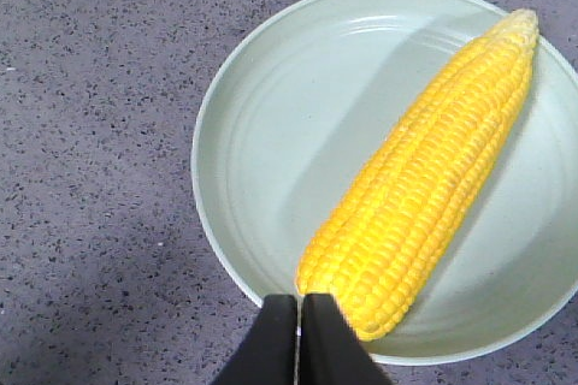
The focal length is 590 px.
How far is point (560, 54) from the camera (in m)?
0.302
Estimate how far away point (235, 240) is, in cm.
27.7
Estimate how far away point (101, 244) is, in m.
0.295
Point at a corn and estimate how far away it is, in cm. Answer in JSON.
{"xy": [375, 253], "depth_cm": 24.2}
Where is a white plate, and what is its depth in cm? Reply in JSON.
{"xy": [302, 102], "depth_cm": 31.5}
